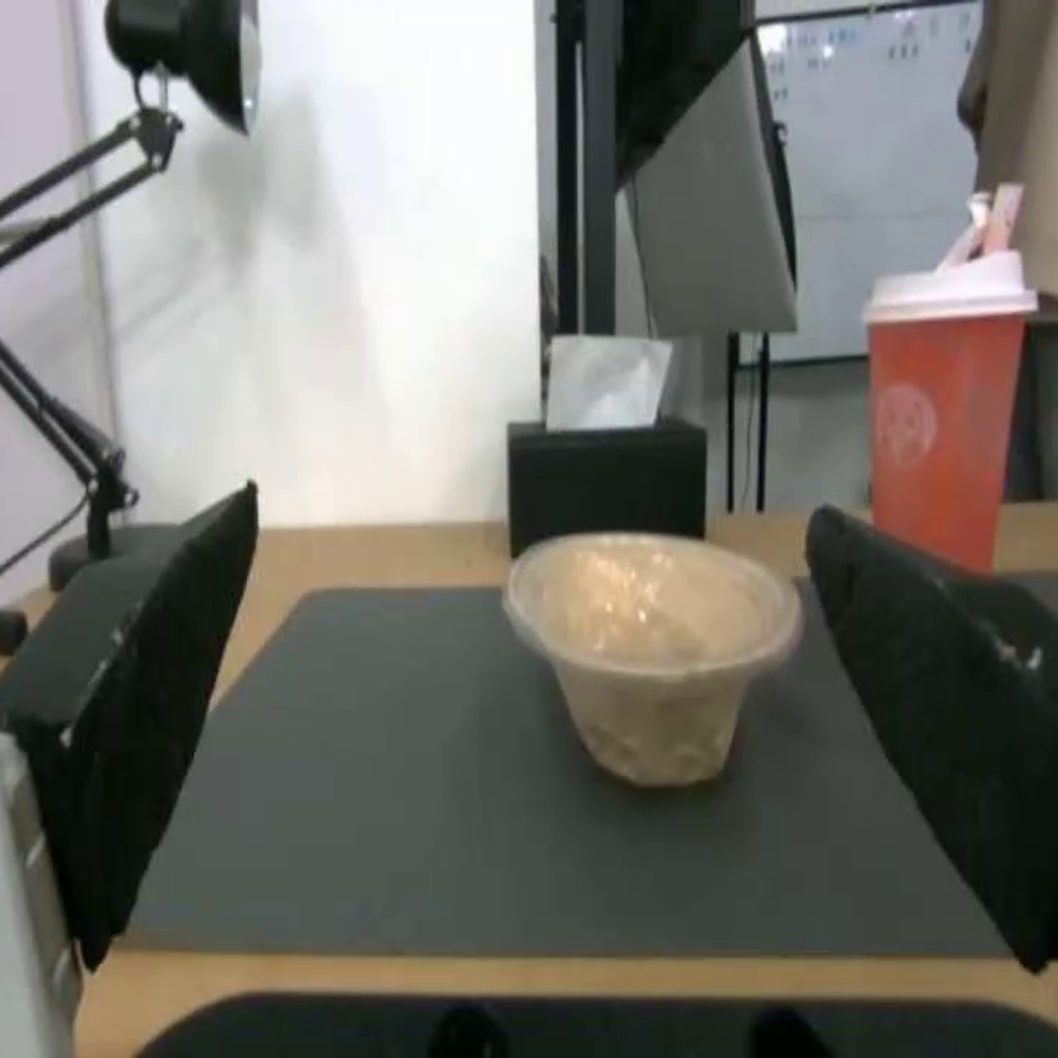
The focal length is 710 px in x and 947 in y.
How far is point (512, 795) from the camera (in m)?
0.366
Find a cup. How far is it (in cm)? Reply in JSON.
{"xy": [948, 325], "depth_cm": 38.8}
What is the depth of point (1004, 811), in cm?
8.5
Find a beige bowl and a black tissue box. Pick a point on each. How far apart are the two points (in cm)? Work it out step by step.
Beige bowl: pixel (654, 626), depth ~ 44.8 cm
Black tissue box: pixel (576, 479), depth ~ 70.9 cm
Difference across the image ~ 8.5 cm
Depth difference = 70.9 - 44.8 = 26.1 cm
Total distance = sqrt(difference across the image**2 + depth difference**2) = sqrt(8.5**2 + 26.1**2) = 27.4 cm
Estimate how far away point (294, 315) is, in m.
0.866
